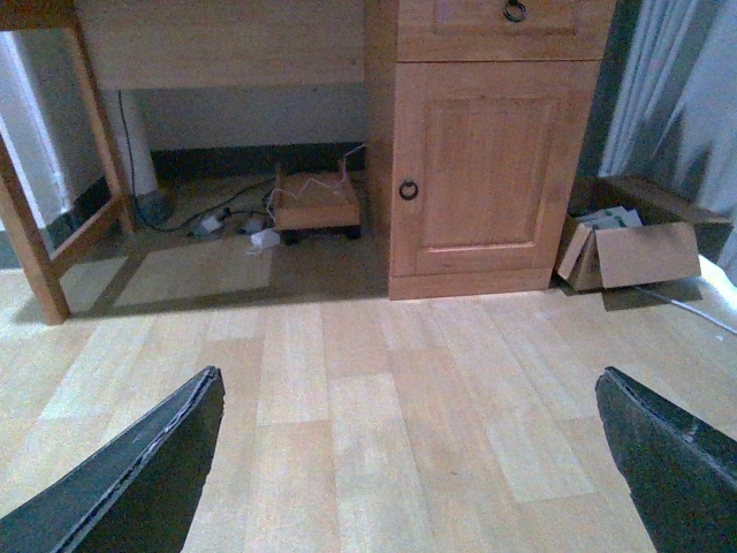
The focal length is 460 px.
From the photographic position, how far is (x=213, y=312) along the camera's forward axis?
107.7 cm

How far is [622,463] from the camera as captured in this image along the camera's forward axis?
91 mm

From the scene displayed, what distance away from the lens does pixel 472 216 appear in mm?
1017

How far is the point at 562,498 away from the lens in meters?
0.661

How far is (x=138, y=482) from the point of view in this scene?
7.0cm

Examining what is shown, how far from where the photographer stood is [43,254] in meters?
1.025

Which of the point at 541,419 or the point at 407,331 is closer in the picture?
the point at 541,419

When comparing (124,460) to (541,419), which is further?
(541,419)

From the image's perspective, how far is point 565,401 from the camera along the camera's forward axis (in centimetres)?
83.3

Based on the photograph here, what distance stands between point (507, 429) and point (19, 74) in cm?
132.7

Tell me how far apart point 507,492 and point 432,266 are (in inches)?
20.84

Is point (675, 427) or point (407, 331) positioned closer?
point (675, 427)

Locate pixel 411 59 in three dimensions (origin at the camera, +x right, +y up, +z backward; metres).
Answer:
(0.082, 0.427, -0.876)

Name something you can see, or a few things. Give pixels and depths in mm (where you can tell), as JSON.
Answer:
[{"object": "open cardboard box", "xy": [628, 247]}, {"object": "cupboard door", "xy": [484, 173], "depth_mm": 974}]

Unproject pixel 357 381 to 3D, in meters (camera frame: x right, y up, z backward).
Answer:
(-0.022, -0.192, -0.879)

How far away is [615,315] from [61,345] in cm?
122.8

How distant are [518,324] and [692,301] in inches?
15.74

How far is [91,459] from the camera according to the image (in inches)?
2.78
